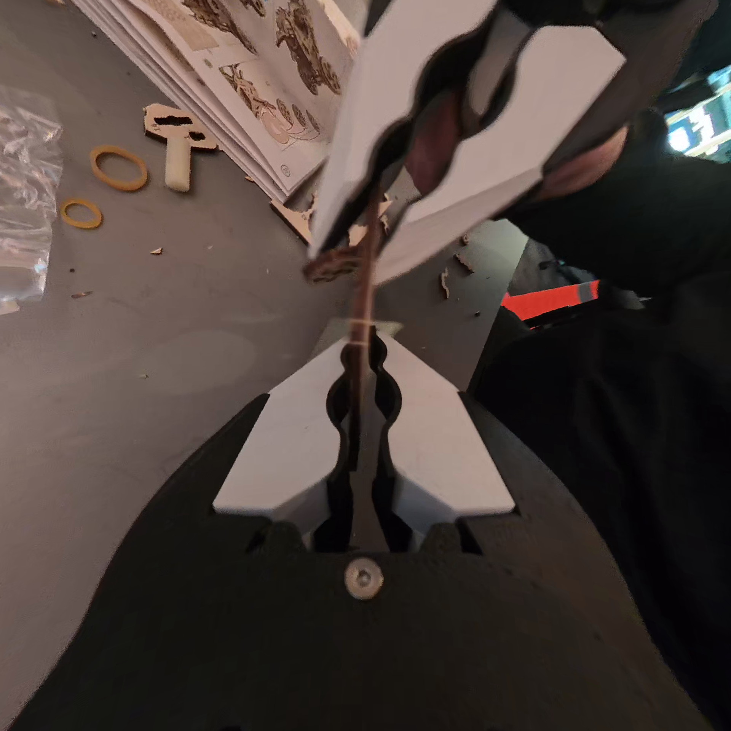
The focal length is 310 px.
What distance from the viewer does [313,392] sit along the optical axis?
3.74 inches

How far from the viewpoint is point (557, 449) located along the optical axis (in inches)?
8.87

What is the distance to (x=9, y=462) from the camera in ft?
0.33

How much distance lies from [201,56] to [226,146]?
0.119 ft

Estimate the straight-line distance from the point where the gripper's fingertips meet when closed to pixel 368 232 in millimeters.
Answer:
63

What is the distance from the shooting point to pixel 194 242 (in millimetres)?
154

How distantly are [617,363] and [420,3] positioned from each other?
0.25m

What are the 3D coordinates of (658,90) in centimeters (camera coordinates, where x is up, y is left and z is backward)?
(8.0, -8.5, -8.9)

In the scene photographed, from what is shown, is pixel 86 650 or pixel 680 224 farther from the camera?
pixel 680 224

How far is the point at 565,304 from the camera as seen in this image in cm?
153.5

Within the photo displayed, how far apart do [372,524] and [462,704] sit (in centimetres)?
15.9

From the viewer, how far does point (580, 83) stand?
0.09m

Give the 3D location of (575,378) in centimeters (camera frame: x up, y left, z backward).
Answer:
(-1.0, -16.8, -24.6)

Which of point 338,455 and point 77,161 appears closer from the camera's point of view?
point 338,455

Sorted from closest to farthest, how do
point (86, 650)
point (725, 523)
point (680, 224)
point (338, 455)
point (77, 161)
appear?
point (86, 650) → point (338, 455) → point (77, 161) → point (725, 523) → point (680, 224)

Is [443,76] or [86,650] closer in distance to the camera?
[86,650]

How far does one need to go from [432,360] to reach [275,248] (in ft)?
0.48

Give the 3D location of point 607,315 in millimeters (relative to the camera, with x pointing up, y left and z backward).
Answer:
(43, -208, -265)

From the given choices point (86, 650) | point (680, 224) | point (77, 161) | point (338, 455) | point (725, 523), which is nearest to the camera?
point (86, 650)

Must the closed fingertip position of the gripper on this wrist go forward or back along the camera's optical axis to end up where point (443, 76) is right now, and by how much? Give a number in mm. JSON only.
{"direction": "back", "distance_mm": 52}

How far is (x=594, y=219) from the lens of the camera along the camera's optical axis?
0.780 feet

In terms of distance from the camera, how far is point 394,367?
0.11 metres

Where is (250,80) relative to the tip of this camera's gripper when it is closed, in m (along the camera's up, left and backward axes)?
(0.148, 0.066, -0.024)

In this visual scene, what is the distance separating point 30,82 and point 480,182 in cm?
18.5

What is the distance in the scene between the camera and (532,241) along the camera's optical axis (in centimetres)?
251.0

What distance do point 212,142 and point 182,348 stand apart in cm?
11.7

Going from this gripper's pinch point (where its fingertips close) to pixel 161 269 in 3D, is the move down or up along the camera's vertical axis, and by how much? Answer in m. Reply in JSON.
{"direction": "up", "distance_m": 0.029}
